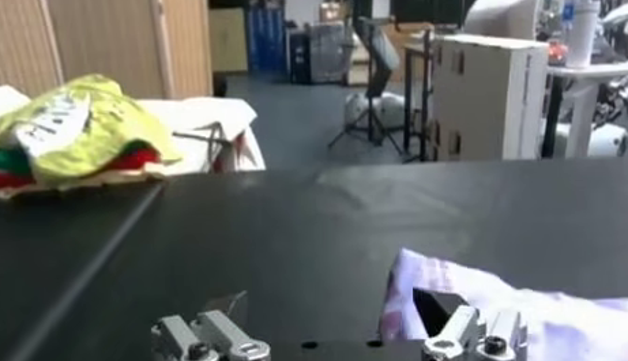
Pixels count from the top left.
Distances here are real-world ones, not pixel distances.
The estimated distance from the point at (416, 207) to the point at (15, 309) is 1.3 feet.
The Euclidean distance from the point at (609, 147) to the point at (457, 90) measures 5.4 feet.
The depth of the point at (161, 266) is 1.3 feet.
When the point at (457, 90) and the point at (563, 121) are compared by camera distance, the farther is the point at (563, 121).
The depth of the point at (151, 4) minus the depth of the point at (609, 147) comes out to -2.6 feet.
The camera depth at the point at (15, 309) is 1.2 feet.
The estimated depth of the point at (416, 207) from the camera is 1.6 feet.
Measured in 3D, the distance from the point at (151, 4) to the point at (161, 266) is 5.9 feet.
